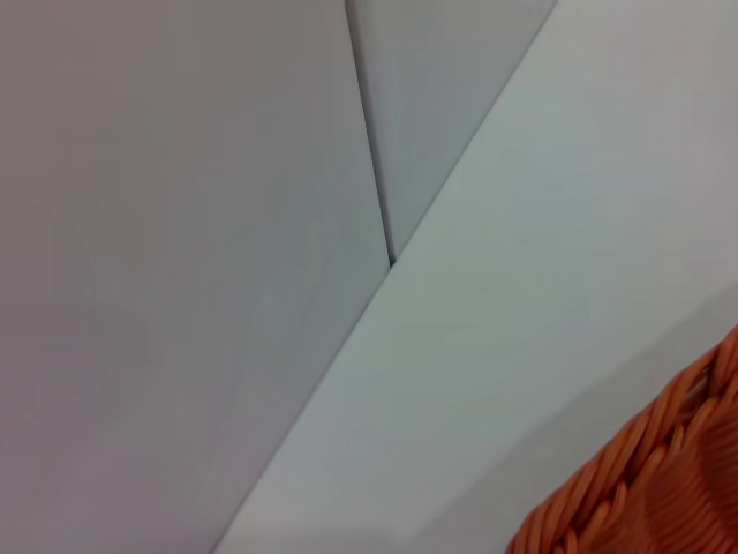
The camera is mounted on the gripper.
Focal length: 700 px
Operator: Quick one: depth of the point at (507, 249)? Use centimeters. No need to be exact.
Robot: 33 centimeters
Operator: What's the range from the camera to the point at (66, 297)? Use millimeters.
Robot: 161 millimeters
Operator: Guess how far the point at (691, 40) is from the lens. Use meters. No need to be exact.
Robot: 0.39 meters
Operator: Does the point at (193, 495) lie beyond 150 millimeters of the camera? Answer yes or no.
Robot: yes
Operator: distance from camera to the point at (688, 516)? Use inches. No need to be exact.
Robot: 9 inches
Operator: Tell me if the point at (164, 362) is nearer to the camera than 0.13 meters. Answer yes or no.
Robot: no
